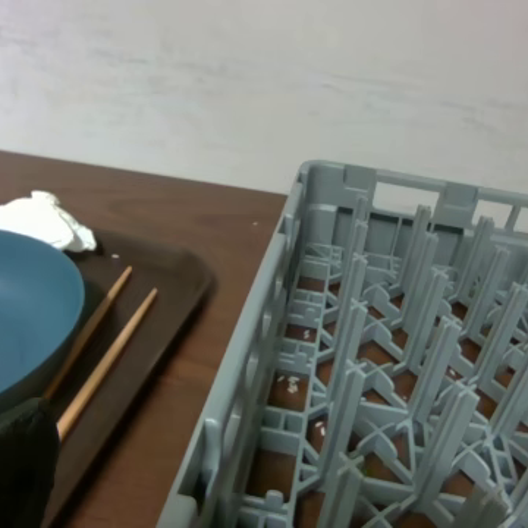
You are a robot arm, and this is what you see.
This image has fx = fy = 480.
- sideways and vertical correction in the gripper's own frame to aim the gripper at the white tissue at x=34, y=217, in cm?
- Left: 23.0 cm, then down: 6.8 cm.
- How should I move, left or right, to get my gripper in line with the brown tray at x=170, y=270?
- Left.
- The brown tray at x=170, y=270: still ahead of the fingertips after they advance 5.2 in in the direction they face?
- Yes.
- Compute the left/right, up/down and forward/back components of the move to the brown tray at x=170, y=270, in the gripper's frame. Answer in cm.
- Left: 11.2 cm, then down: 11.6 cm, then forward: 31.7 cm.
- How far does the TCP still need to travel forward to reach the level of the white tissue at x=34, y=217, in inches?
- 12.8 in.
